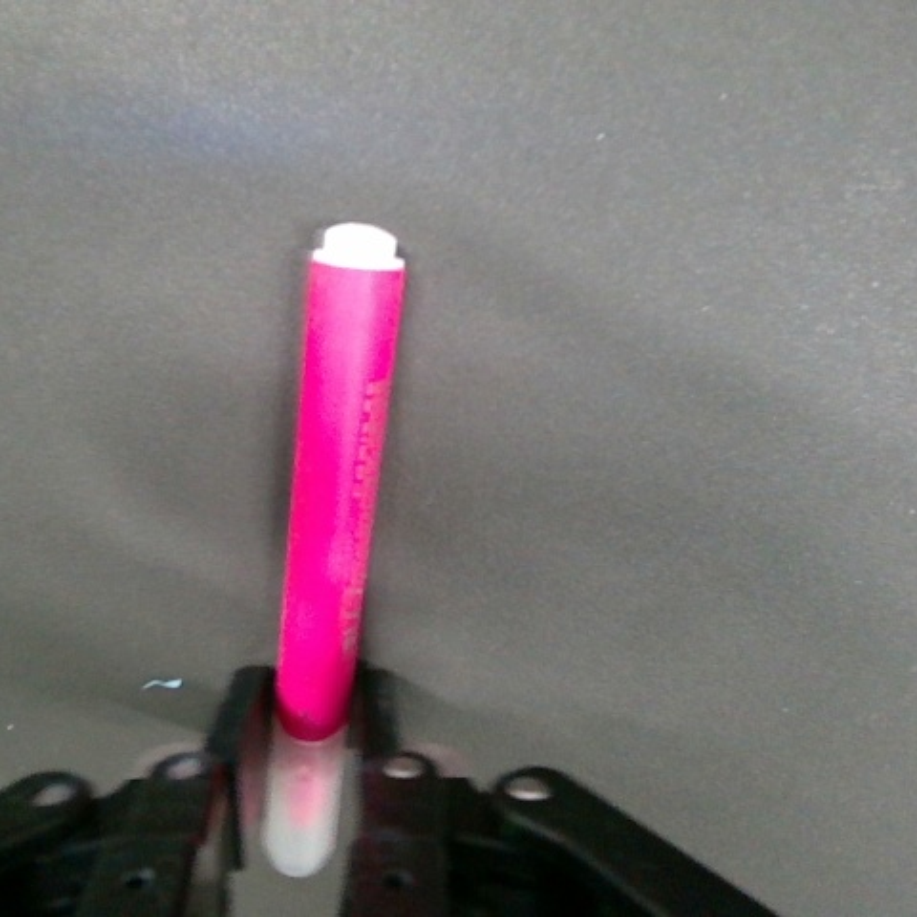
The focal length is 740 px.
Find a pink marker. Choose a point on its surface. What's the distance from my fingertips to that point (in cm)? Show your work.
Where the fingertips would meet: pixel (311, 746), depth ~ 16.4 cm
Pink marker: pixel (358, 272), depth ~ 12.0 cm
Ahead = object depth - fingertip depth = 12.0 - 16.4 = -4.4 cm
Right of the fingertips ~ 1.0 cm
Down from the fingertips ~ -9.4 cm
Straight-line distance = sqrt(ahead**2 + right**2 + down**2) = sqrt((-4.4)**2 + 1.0**2 + (-9.4)**2) = 10.4 cm
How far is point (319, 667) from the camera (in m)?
0.145
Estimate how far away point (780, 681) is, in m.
0.152
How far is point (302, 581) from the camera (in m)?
0.139
